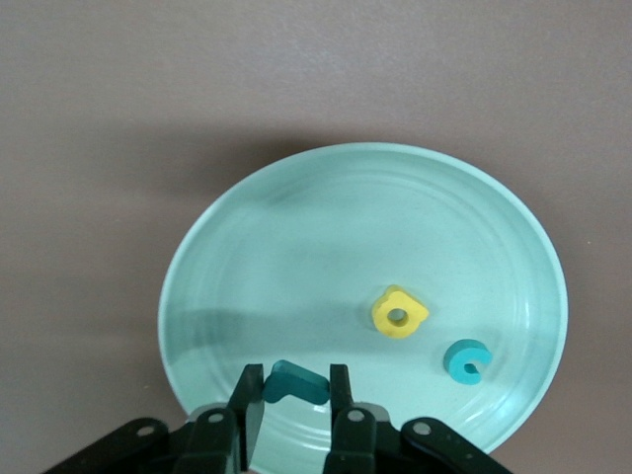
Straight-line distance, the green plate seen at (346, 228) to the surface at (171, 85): 4 inches.
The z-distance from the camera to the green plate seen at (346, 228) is 7 inches.
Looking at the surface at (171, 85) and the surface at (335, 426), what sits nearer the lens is the surface at (335, 426).
